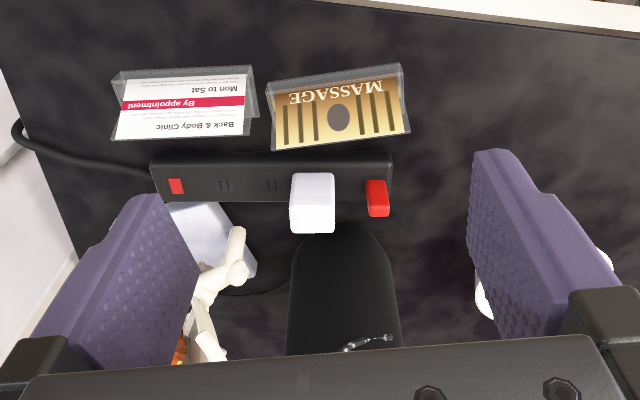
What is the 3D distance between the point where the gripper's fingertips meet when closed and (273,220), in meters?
0.263

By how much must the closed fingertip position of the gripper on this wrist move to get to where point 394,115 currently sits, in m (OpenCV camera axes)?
(0.052, -0.065, 0.146)

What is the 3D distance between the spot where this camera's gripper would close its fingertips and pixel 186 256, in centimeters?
4.8

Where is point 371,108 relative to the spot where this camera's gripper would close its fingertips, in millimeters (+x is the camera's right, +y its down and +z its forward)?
(36, -70, 151)

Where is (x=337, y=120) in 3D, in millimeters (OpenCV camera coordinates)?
(12, -56, 282)

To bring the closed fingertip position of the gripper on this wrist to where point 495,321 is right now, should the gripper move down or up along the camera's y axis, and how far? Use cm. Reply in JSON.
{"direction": "down", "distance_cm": 2.7}

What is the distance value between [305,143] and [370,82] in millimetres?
66

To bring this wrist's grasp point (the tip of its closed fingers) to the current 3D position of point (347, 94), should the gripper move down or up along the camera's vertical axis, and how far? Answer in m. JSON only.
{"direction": "up", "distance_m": 0.082}

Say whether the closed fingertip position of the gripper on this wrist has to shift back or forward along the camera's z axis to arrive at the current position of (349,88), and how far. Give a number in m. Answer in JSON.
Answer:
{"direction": "forward", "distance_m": 0.160}

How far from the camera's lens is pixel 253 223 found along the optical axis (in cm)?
39.2

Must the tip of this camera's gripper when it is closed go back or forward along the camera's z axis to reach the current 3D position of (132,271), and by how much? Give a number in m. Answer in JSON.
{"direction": "back", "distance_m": 0.026}

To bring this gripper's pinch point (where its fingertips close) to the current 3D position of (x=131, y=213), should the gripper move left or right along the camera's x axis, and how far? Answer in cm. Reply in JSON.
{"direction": "left", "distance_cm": 5.5}

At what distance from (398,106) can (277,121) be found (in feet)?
0.284

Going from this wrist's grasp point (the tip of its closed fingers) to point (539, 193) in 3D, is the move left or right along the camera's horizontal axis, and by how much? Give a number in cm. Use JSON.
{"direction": "right", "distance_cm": 5.2}

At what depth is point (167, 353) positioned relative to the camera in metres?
0.118

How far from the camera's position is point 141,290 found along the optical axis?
0.110 m

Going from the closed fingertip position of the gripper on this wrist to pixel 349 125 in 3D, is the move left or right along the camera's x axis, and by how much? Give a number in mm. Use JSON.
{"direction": "right", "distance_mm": 21}

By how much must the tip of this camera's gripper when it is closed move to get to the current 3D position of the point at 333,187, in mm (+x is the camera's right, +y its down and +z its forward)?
(11, -16, 178)

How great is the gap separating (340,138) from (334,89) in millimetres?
42

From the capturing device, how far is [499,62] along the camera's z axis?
289 mm
